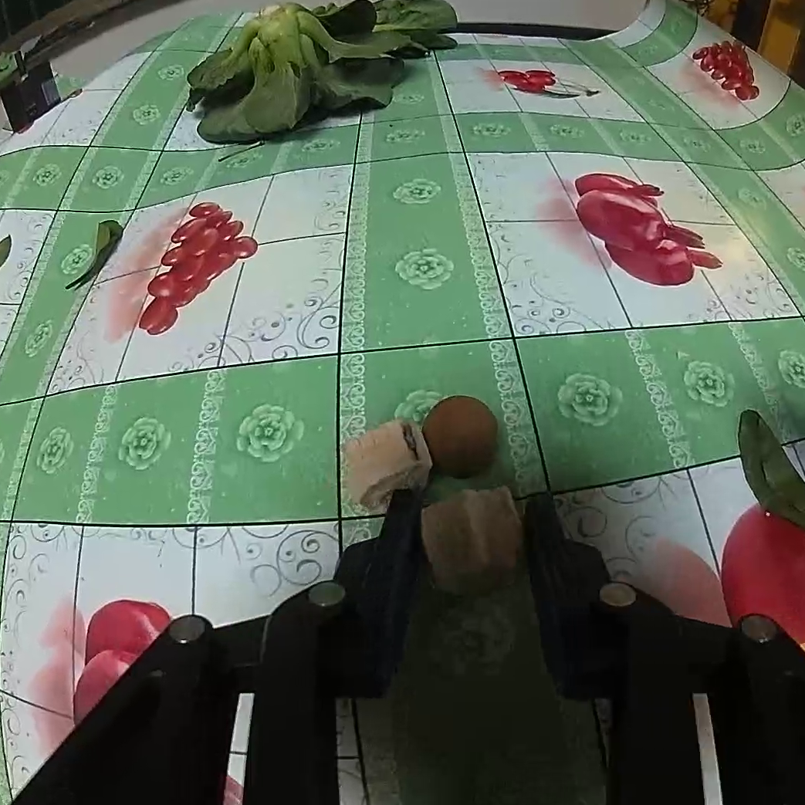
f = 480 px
check: width of the tan fruit cube < 0.013 meters? (Y/N)
Answer: N
In terms of distance to the camera, which is greater: the green fruit-print tablecloth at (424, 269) or the tan fruit cube?
Answer: The green fruit-print tablecloth
How far is the round brown fruit at (461, 437) away from the green fruit-print tablecloth?
Answer: Around 0.084 meters
Distance, the tan fruit cube at (470, 555) to the loose leaf at (96, 250)?
Answer: Around 0.246 meters
